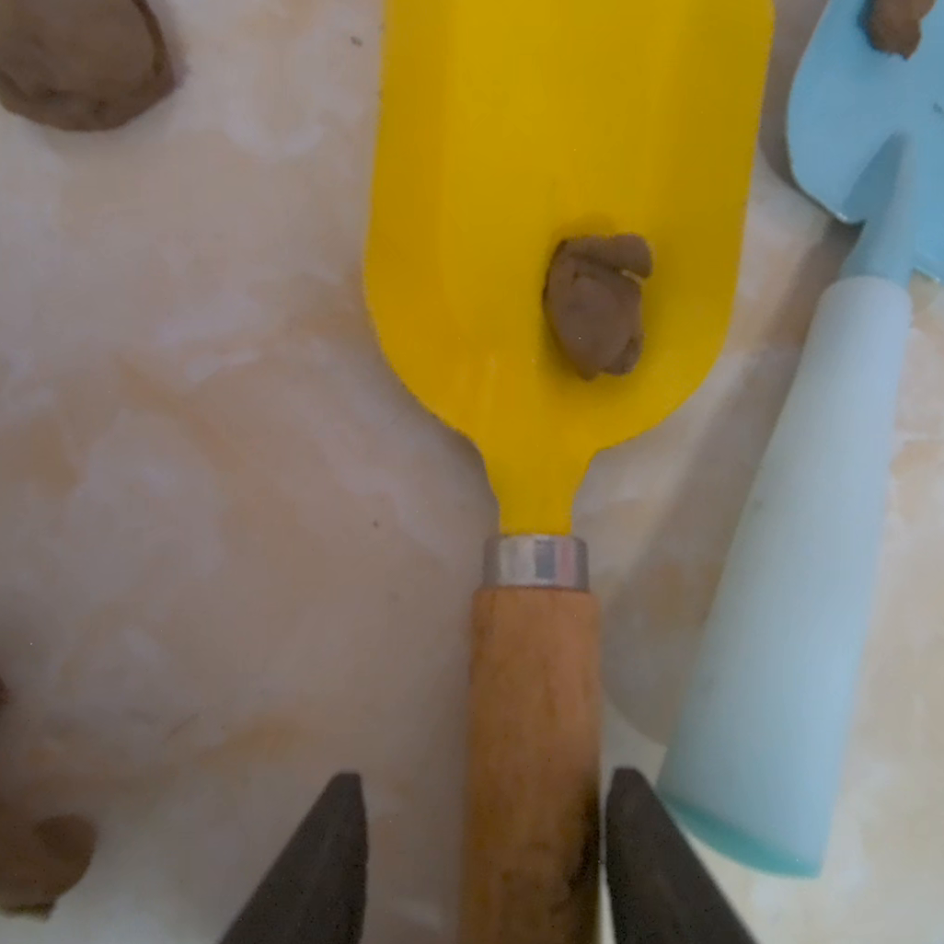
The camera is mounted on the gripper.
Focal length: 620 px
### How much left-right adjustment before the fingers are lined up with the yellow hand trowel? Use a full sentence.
For the fingers to line up with the yellow hand trowel, the hand should shift 1.5 centimeters to the right.

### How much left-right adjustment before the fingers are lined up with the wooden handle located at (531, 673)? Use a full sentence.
For the fingers to line up with the wooden handle, the hand should shift 0.7 centimeters to the right.

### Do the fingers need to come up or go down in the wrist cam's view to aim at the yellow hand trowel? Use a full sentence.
To point straight at the yellow hand trowel, the robot's hand shifts in its camera picture up.

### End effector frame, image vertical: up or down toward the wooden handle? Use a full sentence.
In this camera frame, the fingers aim at the wooden handle once they move up.

